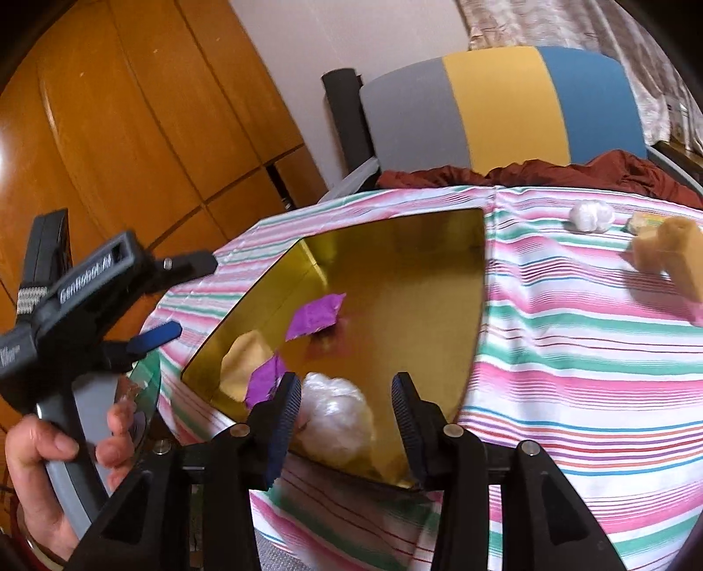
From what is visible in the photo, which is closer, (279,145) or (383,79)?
(383,79)

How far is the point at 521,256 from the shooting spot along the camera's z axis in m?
0.251

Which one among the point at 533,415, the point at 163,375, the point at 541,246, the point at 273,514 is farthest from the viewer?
the point at 163,375

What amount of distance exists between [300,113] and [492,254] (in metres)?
1.442

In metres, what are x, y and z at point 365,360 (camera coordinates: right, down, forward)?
(0.019, 0.049, 0.244)

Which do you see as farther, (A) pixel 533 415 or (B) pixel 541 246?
(B) pixel 541 246

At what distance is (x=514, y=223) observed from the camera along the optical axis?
0.282 metres

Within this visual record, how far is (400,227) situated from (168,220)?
0.853 meters

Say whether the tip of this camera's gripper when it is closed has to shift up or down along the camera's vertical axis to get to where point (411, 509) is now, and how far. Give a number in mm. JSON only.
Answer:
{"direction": "down", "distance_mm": 87}

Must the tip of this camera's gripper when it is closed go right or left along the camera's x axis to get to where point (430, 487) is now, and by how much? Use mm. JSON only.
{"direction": "right", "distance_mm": 24}

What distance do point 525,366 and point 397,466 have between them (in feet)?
0.388

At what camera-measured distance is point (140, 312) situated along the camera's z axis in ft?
2.292

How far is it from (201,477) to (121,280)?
89 millimetres

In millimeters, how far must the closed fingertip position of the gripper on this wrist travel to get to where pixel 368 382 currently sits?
101

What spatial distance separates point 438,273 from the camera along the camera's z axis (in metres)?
0.289

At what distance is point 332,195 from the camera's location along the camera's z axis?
79.3 centimetres

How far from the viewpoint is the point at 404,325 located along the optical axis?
25.6 centimetres

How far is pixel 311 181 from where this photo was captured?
4.551ft

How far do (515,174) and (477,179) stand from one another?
0.303 feet

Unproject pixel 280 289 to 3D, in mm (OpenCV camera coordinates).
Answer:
(-92, -25, 376)

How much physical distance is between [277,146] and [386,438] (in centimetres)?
138.9

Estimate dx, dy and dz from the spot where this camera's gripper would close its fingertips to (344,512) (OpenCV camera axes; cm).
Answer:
(-0.1, 10.0, 1.1)

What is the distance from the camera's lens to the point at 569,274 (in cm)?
19.5

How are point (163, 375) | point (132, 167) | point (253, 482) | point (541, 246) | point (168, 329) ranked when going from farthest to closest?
1. point (132, 167)
2. point (163, 375)
3. point (541, 246)
4. point (168, 329)
5. point (253, 482)

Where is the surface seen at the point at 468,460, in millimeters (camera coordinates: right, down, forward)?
(34, 43, 61)

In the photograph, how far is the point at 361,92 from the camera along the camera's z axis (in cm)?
85.1

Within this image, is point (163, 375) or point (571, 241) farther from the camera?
point (163, 375)
